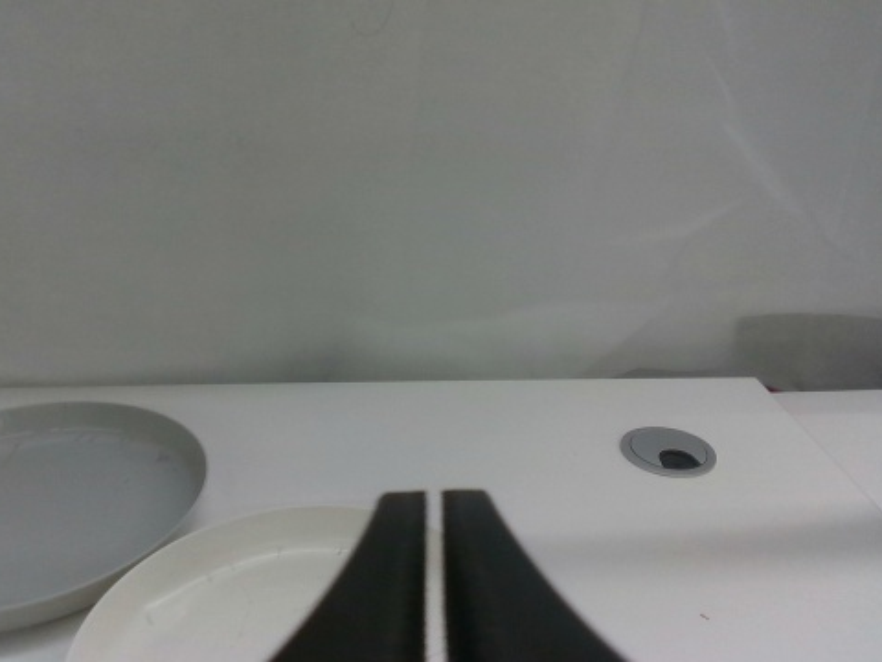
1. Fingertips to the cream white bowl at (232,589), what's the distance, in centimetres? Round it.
29 centimetres from the fingertips.
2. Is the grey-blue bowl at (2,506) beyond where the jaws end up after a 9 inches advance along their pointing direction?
yes
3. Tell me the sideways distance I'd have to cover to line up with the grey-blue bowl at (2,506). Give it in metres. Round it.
Estimate: 0.22 metres to the left.
